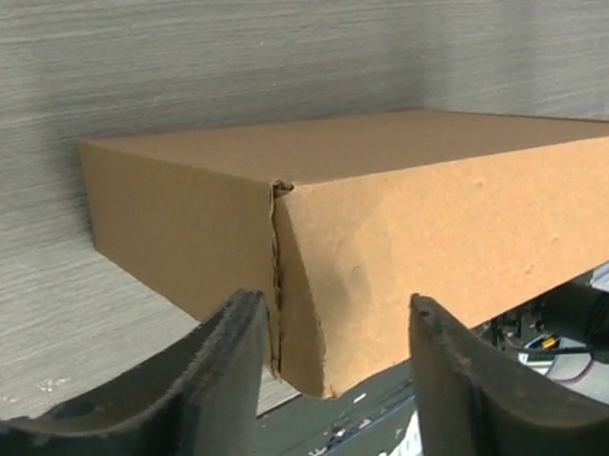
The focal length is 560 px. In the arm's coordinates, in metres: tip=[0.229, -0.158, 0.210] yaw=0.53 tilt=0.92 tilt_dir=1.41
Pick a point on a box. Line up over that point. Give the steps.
Box: pixel (341, 216)
Where the gripper would land: (320, 295)
Gap right in the picture ≈ 0.011 m
Gap up in the picture ≈ 0.020 m
Picture right, in the arm's axes = (cos(yaw), sin(yaw)) = (cos(0.53), sin(0.53)) = (0.863, 0.506)
Picture up, in the arm's axes = (-sin(yaw), cos(yaw)) = (-0.506, 0.863)
Move = gap right * picture right + gap up * picture up = 0.011 * (0.863, 0.506) + 0.020 * (-0.506, 0.863) = (-0.001, 0.023) m
Goal = tip + move = (0.229, -0.158) + (-0.001, 0.023) = (0.228, -0.135) m
Length of the move = sqrt((-0.001)^2 + 0.023^2) = 0.023 m
Lined up before the move (within 0.02 m)? 0.023 >= 0.02, so no
